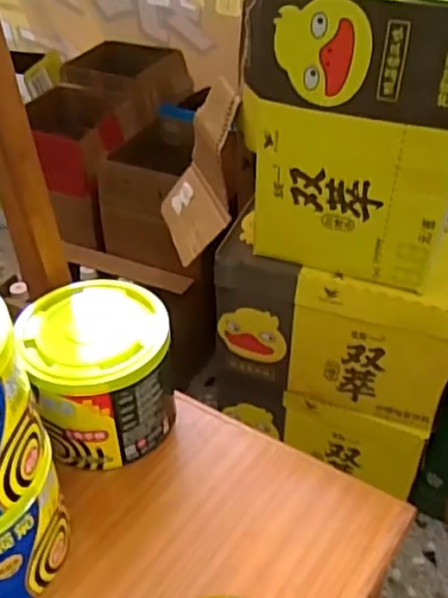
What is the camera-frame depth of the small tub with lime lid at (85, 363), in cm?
59.9
